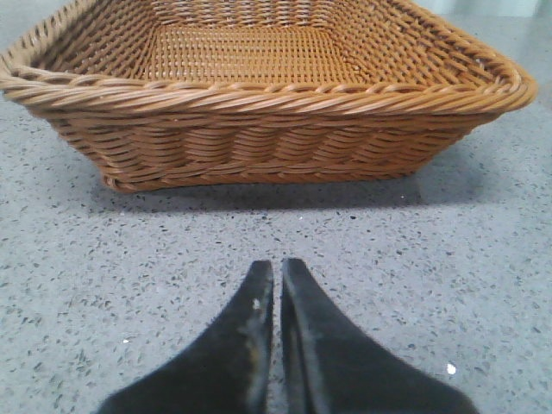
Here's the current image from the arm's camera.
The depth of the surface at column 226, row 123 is 175 mm.
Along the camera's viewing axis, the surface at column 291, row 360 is 94 mm out.
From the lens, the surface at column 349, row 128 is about 184 mm away.
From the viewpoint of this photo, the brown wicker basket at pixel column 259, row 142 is 191 mm away.
